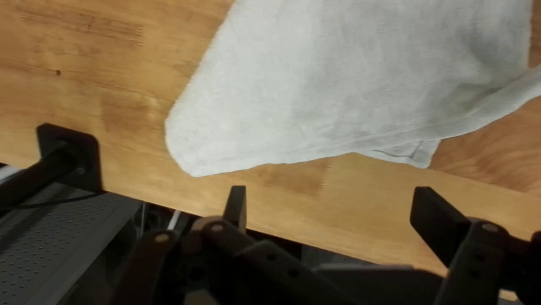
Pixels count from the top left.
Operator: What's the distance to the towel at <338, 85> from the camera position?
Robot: 11.7 inches
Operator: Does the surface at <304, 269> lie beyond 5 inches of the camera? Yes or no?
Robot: no
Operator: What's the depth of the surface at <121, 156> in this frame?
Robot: 15.0 inches
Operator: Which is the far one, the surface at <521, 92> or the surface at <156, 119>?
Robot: the surface at <156, 119>
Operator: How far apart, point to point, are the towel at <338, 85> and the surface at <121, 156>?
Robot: 10.7 inches
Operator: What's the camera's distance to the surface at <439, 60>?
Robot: 10.9 inches
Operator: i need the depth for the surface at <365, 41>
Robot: 10.9 inches
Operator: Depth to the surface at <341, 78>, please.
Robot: 11.6 inches
